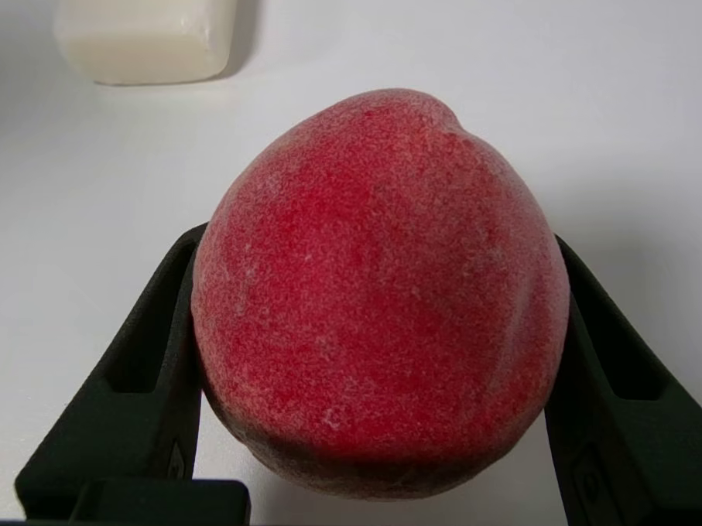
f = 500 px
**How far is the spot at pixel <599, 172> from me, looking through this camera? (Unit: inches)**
6.8

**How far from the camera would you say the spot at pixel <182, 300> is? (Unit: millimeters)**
89

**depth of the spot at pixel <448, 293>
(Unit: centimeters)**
7.1

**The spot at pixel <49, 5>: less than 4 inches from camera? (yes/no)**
No.

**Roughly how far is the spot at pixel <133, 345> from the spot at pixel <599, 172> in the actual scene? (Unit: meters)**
0.157

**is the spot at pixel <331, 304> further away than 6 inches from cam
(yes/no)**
No.

